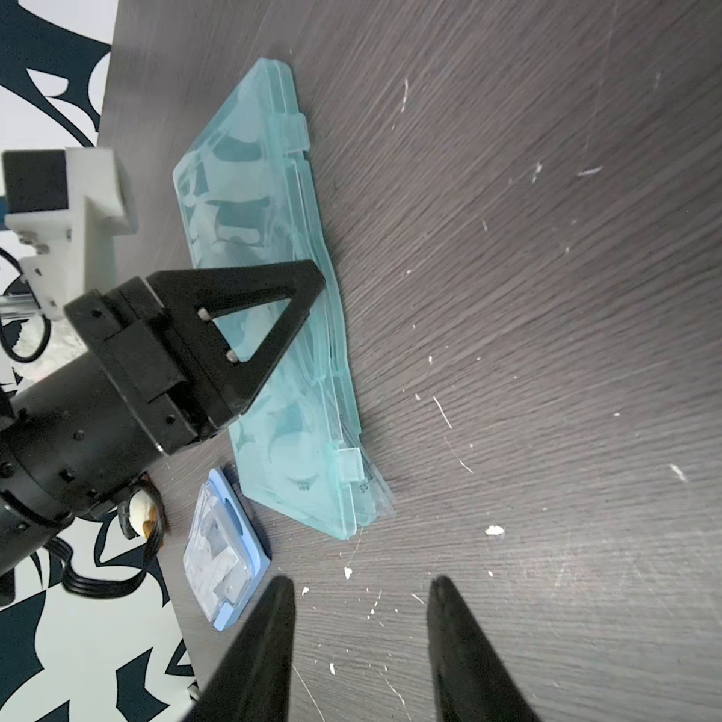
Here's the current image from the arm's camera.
Is the tool tip left of the light-blue plastic ruler-set tray at (242, 176)? (Y/N) N.
Given the gripper's current pointing direction, how far ahead of the fingertips is the light-blue plastic ruler-set tray at (242, 176) in inches? Roughly is fine. Around 9 inches.
